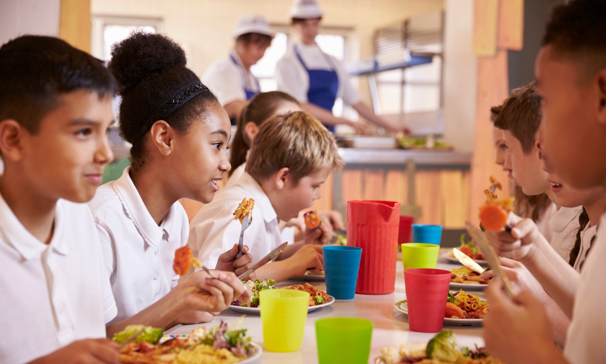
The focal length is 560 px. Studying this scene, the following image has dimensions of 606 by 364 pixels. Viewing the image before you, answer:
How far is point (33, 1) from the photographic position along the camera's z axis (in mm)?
2723

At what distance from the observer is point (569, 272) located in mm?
1107

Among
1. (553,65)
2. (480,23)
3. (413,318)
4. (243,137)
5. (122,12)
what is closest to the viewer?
(553,65)

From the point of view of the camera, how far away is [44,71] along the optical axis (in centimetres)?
103

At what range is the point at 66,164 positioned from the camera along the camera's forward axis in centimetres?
102

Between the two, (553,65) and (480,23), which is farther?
(480,23)

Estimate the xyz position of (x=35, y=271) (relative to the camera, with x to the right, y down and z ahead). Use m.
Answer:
(-0.51, 0.17, 1.08)

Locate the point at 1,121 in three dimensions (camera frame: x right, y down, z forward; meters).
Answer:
(-0.55, -0.11, 1.03)

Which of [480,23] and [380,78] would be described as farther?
[380,78]

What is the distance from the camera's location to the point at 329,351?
36.4 inches

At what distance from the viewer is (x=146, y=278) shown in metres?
1.60

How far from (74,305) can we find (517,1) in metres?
4.22

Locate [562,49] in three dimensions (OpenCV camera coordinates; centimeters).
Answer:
(42, -21, 91)

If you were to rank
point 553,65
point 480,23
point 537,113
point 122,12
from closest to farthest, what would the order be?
point 553,65, point 537,113, point 480,23, point 122,12

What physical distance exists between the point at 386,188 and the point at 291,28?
4.76 meters

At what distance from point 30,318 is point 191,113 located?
2.61 ft

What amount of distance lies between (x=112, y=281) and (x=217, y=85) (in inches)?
124

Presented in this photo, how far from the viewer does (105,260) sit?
4.85ft

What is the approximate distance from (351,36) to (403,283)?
287 inches

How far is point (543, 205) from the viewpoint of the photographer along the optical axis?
8.27 feet

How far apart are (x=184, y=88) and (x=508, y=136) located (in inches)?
45.8

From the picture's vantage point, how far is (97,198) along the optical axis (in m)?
1.53

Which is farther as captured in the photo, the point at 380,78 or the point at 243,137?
the point at 380,78
